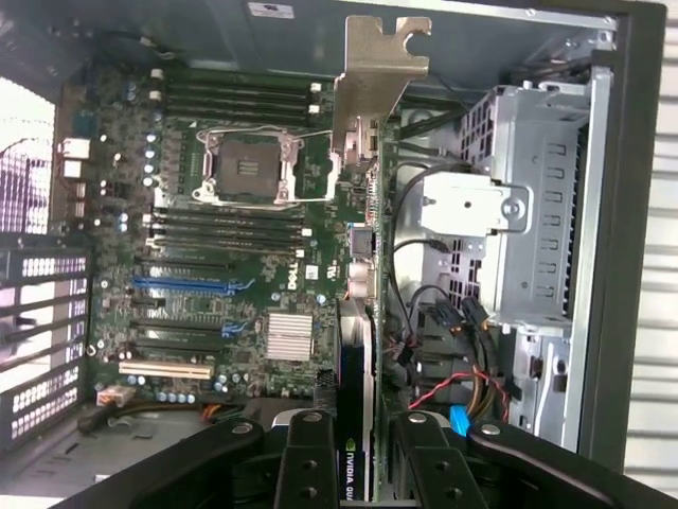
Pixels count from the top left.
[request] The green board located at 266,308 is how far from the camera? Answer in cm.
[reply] around 40.3 cm
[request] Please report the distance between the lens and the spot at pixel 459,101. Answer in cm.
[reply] around 41.0 cm
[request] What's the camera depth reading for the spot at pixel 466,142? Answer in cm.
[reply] around 39.7 cm
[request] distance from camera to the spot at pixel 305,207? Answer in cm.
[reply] around 40.2 cm
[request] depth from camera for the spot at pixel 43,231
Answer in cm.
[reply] around 35.3 cm
